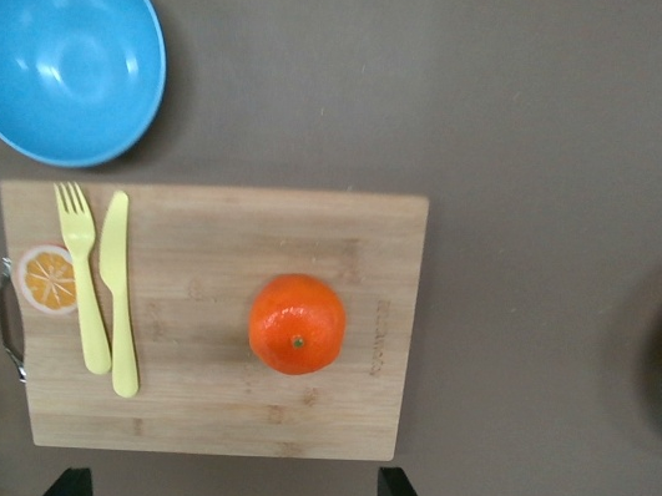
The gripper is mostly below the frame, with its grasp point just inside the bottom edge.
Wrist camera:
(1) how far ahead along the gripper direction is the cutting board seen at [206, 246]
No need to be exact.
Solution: roughly 22 centimeters
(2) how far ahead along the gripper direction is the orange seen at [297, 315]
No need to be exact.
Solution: roughly 18 centimeters
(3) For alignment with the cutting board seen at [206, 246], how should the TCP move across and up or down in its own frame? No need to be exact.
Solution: left by 4 centimeters; up by 8 centimeters
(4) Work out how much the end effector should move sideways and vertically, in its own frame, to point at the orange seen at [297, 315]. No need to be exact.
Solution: right by 3 centimeters; up by 3 centimeters
